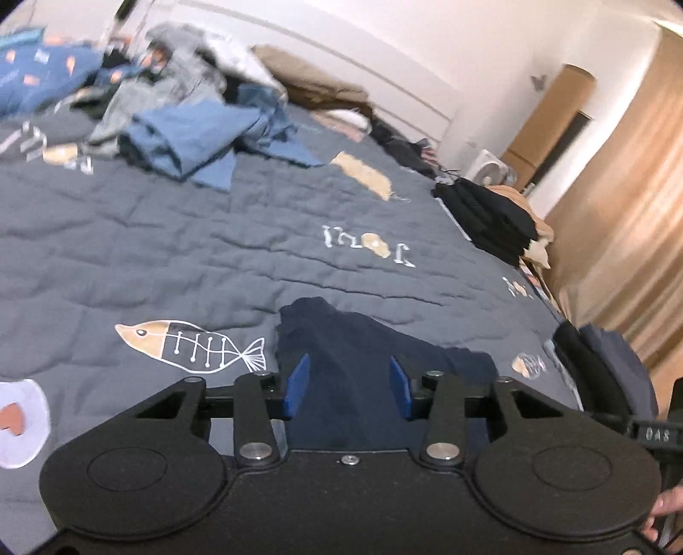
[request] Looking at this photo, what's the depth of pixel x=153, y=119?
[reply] around 368 millimeters
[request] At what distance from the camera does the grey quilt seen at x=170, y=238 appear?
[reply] around 307 millimeters
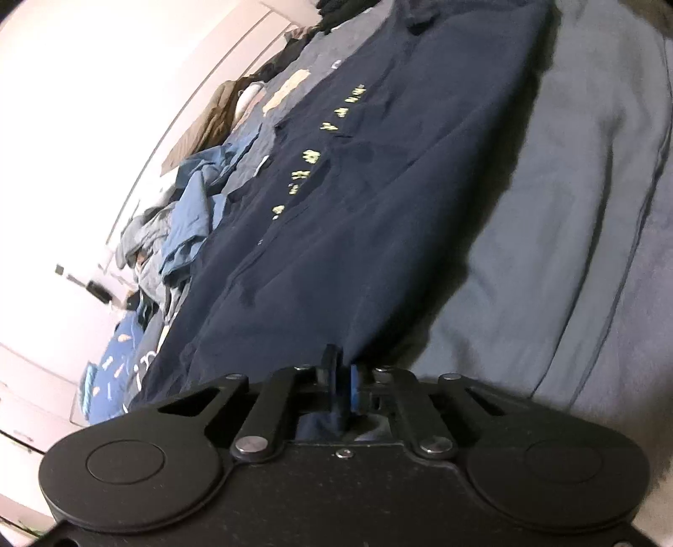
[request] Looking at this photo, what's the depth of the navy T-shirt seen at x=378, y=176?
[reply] around 227 millimeters
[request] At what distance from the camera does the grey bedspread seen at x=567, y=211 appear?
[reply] around 110 millimeters
